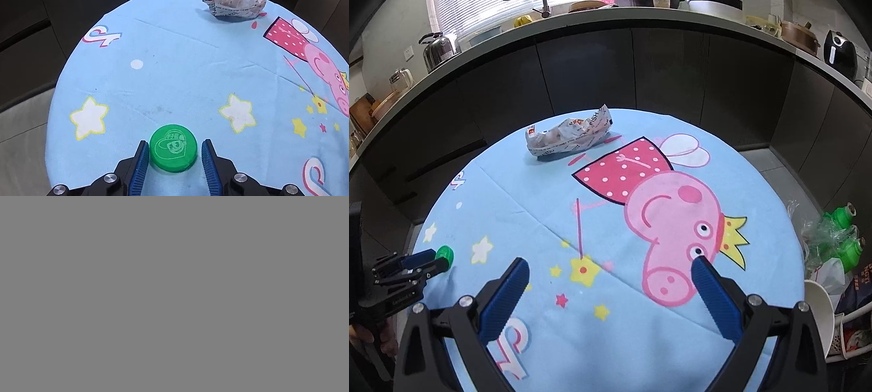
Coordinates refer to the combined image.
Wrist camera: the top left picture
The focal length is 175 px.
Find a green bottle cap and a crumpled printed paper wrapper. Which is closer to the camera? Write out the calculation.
Green bottle cap: at (173, 148), depth: about 12.7 cm
Crumpled printed paper wrapper: at (236, 4), depth: about 22.0 cm
Compare the depths: 12.7 < 22.0
Closer to the camera: green bottle cap
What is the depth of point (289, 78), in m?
0.19
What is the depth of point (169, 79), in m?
0.17
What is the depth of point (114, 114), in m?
0.14
